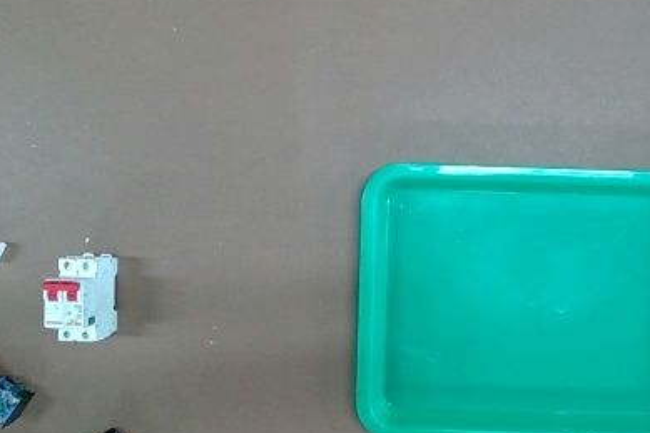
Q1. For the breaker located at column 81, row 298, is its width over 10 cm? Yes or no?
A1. No.

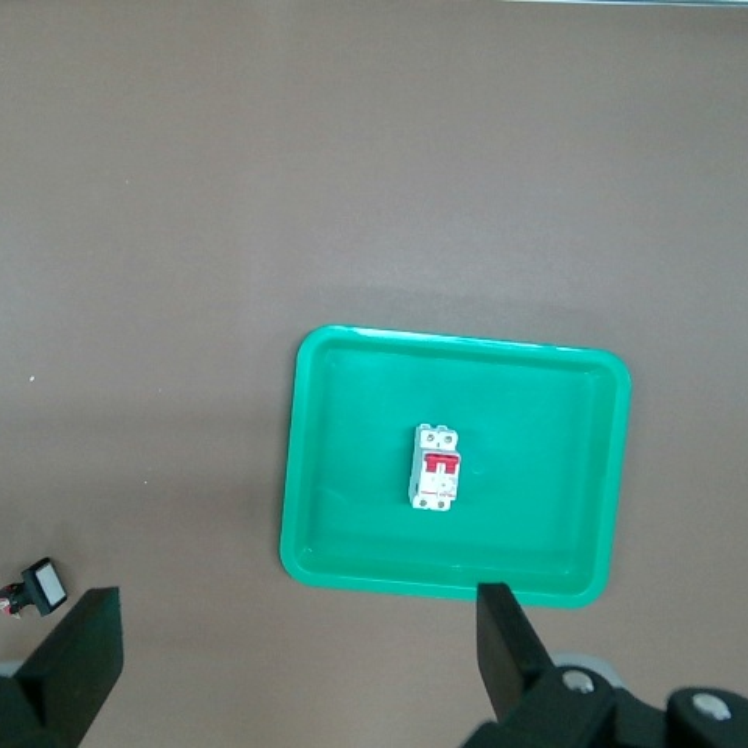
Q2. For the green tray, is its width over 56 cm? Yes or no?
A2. No.

